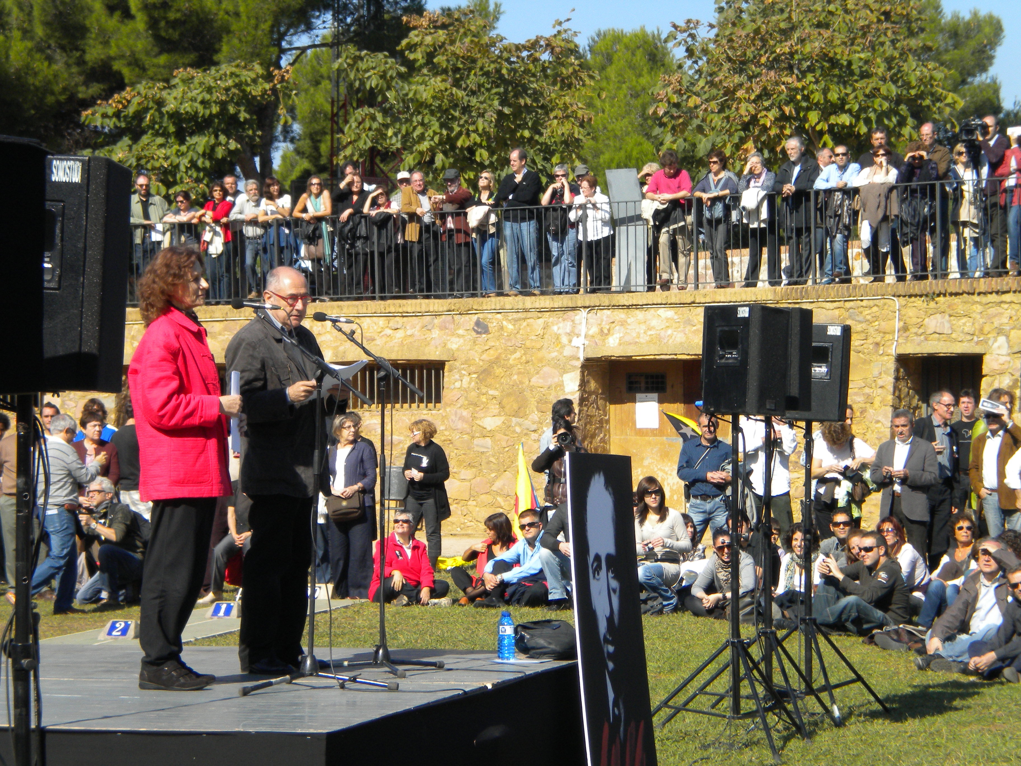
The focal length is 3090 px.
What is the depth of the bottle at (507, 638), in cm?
1340.0
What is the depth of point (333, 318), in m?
12.379
